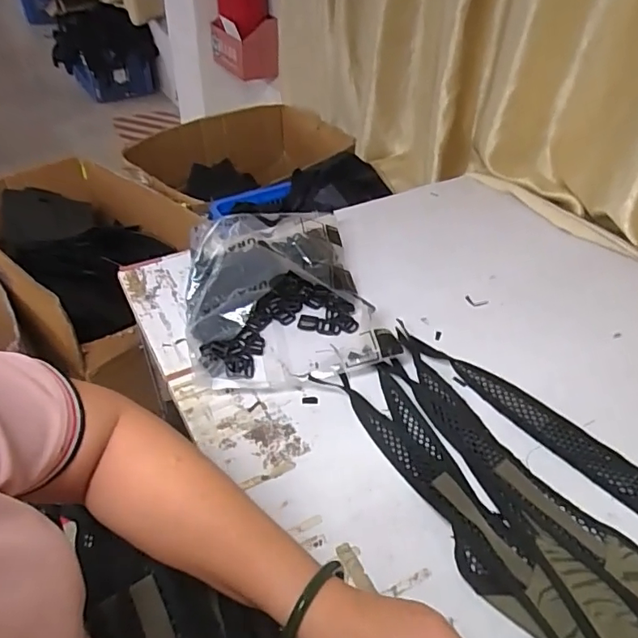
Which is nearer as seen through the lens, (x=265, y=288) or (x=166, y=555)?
(x=166, y=555)

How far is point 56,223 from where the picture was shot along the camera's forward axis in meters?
1.328

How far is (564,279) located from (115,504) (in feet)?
2.382

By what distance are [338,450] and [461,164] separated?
36.16 inches

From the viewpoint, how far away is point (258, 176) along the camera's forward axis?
6.583 feet

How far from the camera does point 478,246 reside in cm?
87.1

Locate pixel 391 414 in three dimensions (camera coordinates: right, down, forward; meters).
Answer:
(0.088, 0.115, 0.619)

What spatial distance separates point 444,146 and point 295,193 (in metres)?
0.377

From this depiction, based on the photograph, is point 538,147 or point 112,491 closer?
point 112,491

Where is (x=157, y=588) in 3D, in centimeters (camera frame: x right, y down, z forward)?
(-13.5, 22.6, 42.9)

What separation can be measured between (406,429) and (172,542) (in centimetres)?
32.5

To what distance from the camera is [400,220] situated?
94.7cm

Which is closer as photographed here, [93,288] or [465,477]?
[465,477]

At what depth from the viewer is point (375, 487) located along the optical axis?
54.6cm

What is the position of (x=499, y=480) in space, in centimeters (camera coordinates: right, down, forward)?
(19.5, 17.4, 55.2)

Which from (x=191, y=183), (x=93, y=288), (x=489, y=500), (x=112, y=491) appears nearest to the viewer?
(x=112, y=491)

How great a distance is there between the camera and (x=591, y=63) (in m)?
0.919

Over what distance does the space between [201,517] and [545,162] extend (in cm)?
99.0

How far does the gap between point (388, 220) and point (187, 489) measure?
704mm

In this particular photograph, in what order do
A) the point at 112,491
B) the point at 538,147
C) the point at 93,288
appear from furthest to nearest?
the point at 93,288
the point at 538,147
the point at 112,491

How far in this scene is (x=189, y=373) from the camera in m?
0.651

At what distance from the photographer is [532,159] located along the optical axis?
3.430 ft

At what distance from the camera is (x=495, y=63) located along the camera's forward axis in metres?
1.070
